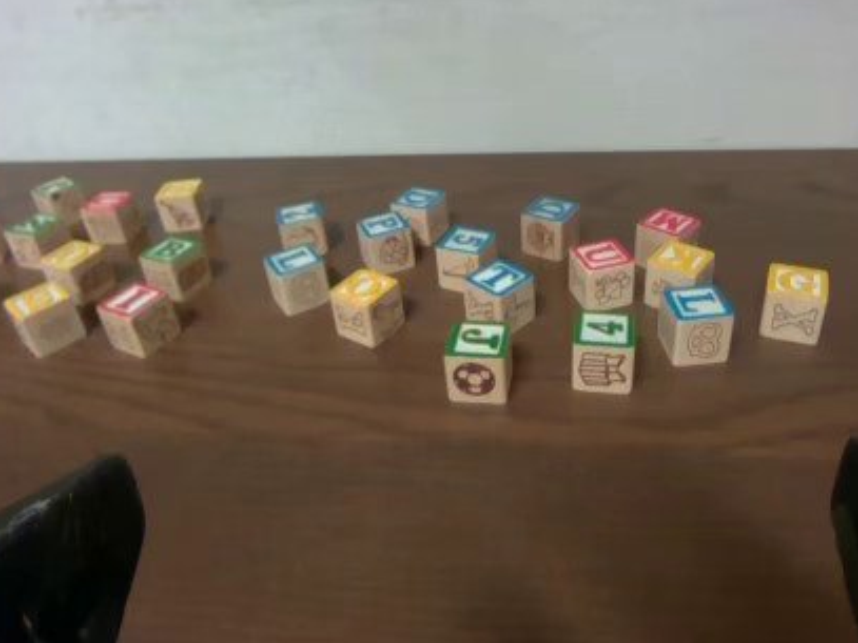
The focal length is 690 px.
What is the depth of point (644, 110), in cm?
58.3
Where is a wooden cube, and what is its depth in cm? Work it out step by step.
Pixel: (481, 338)
Endpoints: (478, 321), (478, 401)
Size in the image = 401 - 321 = 80 px
Physical size ≈ 4.1 cm
Distance from the camera = focal length · physical size / size in the image = 690 · 4.1 / 80 = 35.4 cm
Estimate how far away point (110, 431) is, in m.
0.35
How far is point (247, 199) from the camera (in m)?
0.57
